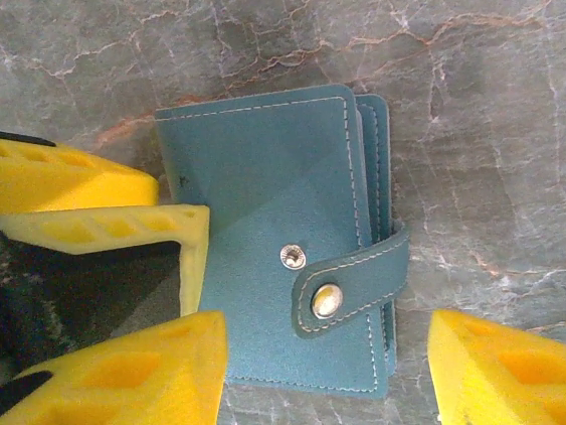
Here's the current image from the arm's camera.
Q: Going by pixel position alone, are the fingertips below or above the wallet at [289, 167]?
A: below
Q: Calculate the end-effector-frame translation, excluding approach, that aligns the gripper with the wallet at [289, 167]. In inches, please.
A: left 0.5 in / up 0.9 in
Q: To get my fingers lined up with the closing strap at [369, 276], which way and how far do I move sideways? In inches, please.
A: right 0.5 in
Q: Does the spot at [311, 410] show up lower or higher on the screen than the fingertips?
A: lower
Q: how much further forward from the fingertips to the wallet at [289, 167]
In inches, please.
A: 1.6 in
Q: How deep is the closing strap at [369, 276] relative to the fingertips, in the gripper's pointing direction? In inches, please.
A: 0.9 in
